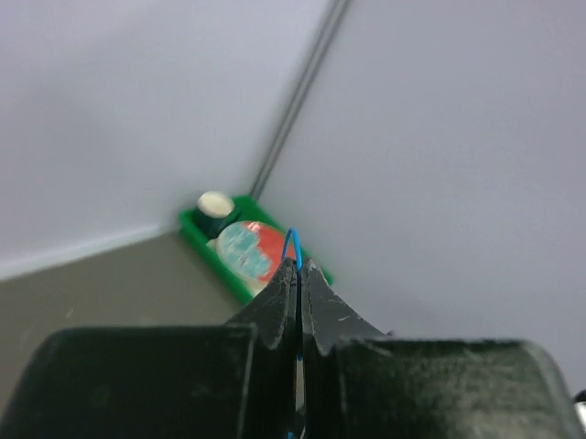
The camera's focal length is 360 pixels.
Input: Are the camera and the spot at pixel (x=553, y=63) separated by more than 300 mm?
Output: yes
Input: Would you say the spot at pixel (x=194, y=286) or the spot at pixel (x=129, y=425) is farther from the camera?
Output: the spot at pixel (x=194, y=286)
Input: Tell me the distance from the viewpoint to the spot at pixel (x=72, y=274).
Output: 727 mm
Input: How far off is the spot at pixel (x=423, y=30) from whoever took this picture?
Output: 724 mm
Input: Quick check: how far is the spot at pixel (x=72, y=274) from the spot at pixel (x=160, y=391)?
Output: 834 mm
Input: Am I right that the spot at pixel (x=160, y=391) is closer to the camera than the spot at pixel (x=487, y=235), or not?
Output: yes
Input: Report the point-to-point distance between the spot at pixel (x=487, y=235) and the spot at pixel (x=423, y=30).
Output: 441 mm
